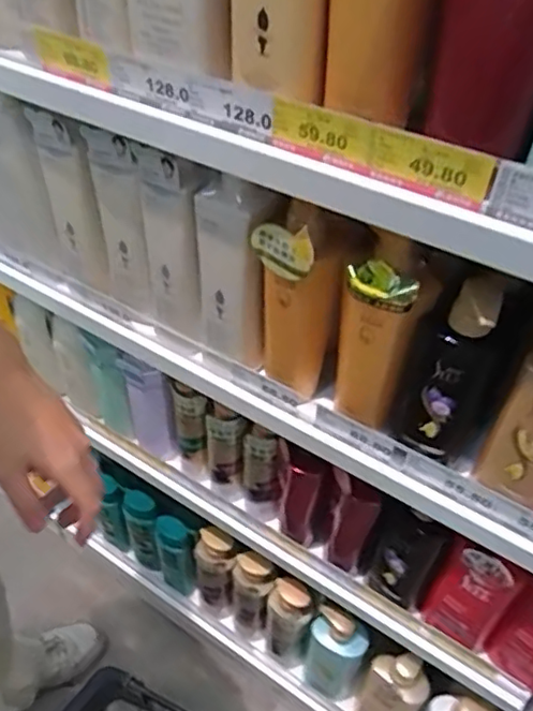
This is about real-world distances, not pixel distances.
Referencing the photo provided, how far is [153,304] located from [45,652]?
2.621 feet

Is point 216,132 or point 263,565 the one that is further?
point 263,565

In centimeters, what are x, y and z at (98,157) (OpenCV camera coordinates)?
(-18.0, -21.1, 66.9)

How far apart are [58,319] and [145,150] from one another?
384mm

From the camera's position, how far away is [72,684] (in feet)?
3.838

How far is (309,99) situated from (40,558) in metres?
1.212

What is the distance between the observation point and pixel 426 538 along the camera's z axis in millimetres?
708

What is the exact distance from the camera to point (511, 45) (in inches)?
15.24

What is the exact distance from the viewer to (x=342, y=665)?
104.9 cm

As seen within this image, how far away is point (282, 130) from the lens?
49.4cm

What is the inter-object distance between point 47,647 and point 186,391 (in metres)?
0.679

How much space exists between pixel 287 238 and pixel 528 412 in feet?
0.820

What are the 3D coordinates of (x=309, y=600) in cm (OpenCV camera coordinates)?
(6.7, 38.4, 96.1)

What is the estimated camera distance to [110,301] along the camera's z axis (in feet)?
2.592

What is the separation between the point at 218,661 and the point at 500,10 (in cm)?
119.0

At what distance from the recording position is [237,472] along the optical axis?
90.8 cm

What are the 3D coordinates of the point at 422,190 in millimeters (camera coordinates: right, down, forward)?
(110, -116, 456)

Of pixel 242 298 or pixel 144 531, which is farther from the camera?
pixel 144 531

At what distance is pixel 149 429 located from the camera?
0.954 m

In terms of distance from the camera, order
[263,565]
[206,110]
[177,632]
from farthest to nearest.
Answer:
[177,632] > [263,565] > [206,110]

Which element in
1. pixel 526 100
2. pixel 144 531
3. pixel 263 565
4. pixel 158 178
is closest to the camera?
pixel 526 100

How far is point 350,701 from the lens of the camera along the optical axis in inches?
40.91

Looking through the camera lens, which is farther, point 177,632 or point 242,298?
point 177,632
